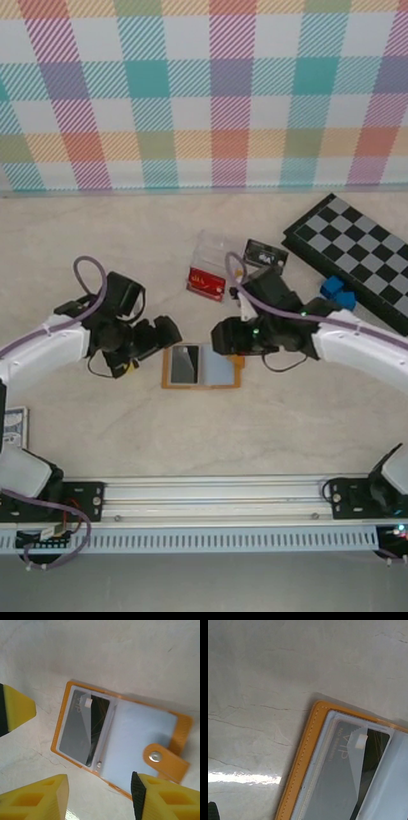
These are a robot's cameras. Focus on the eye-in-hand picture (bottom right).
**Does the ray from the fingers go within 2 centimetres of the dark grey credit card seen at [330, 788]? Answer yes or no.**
No

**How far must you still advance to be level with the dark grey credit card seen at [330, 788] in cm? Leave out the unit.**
5.2

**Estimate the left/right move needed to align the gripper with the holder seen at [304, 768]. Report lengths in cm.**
left by 0.6

